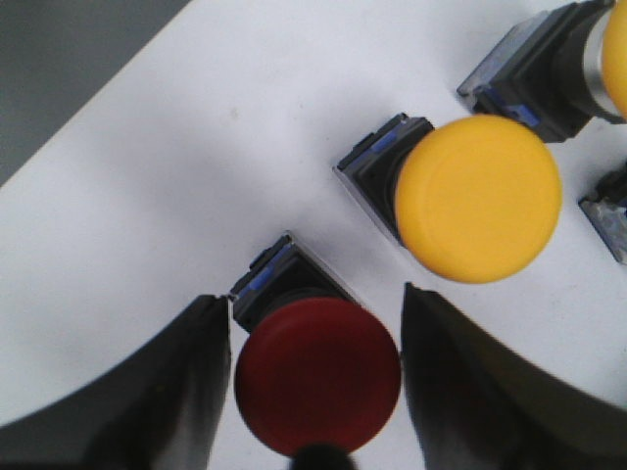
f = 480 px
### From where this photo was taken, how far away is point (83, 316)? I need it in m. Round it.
Approximately 0.17 m

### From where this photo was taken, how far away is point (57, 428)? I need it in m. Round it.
Approximately 0.06 m

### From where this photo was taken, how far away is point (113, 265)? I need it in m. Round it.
Approximately 0.17 m

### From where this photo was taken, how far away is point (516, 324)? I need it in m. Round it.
Approximately 0.20 m

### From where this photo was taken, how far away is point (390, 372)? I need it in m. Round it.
Approximately 0.11 m

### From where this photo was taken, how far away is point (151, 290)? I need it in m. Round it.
Approximately 0.18 m

